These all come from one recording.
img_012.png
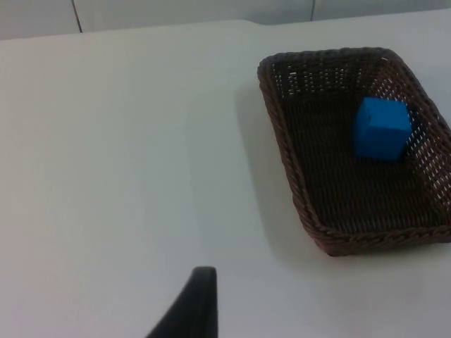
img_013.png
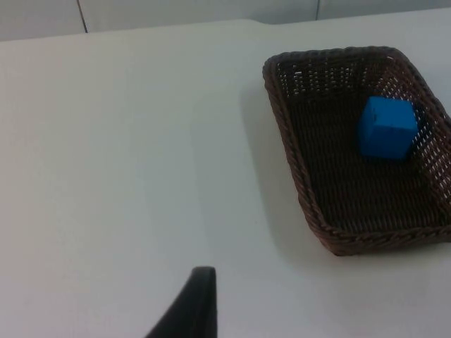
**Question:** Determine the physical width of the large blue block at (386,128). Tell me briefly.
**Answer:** The large blue block at (386,128): about 73 mm.

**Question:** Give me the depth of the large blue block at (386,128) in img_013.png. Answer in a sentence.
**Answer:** I'd say 484 mm.

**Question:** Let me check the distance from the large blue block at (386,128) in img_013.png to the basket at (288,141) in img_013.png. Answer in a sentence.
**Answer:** It's about 116 mm.

